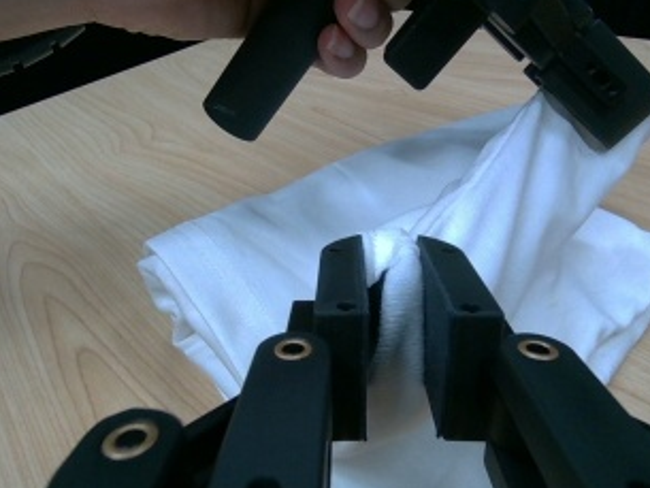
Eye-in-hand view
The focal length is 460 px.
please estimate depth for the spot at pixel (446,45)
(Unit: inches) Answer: 5.7 inches
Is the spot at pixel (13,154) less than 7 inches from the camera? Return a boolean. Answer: false
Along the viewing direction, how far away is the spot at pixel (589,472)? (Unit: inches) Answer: 1.8 inches
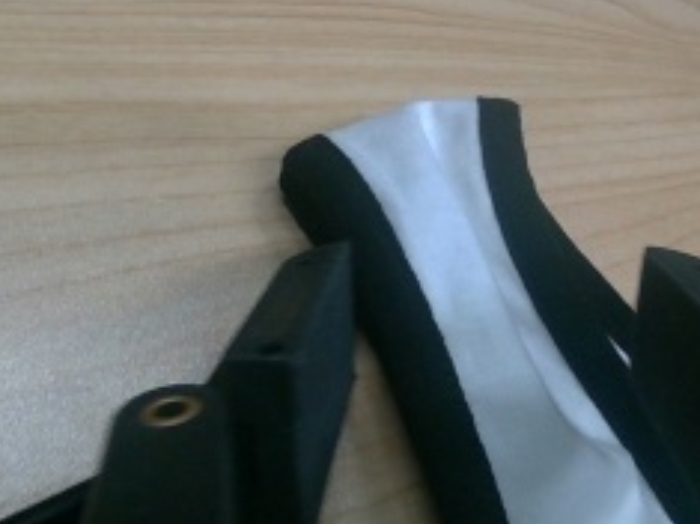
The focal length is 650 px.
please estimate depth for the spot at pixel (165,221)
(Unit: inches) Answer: 4.5 inches
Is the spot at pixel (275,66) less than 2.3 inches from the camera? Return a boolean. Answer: false
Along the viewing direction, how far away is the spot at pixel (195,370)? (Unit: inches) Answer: 4.1 inches
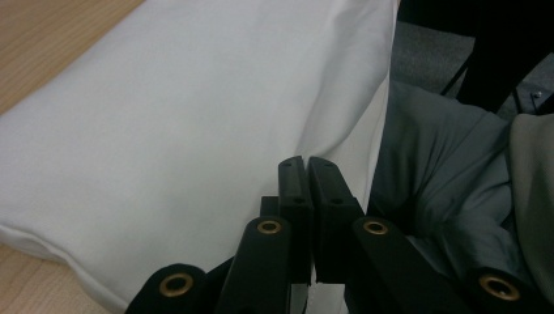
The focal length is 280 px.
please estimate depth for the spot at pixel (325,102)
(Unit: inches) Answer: 6.4 inches
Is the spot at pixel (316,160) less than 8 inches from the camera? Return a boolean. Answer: true
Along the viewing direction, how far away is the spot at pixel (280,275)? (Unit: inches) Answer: 2.2 inches
